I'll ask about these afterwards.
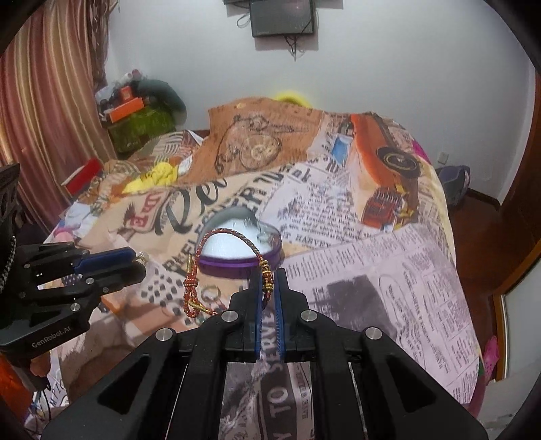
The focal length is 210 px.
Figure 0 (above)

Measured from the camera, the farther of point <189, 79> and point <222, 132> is point <189, 79>.
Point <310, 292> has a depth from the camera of 21 cm.
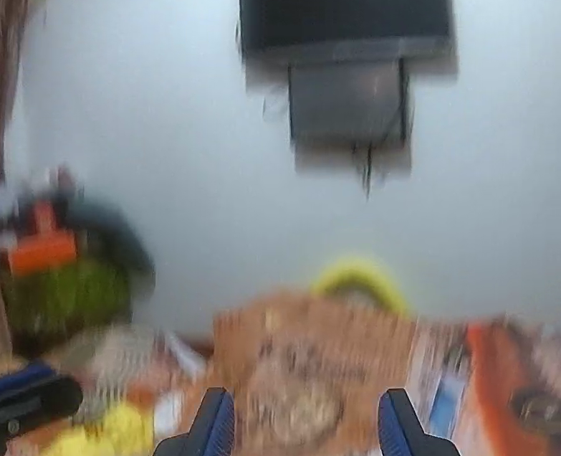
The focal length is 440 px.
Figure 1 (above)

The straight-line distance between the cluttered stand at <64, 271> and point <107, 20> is 115 cm.
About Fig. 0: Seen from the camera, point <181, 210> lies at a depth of 35 cm.
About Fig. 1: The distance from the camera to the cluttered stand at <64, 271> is 158 cm.
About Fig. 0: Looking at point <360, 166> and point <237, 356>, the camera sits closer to point <237, 356>.
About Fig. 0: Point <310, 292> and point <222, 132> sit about 58 cm from each other.
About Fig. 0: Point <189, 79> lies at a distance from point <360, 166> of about 151 cm.
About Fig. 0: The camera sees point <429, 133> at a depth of 102 cm.
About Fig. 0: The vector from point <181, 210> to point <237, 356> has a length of 32 cm.
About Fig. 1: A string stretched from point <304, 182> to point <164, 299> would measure 83 cm.
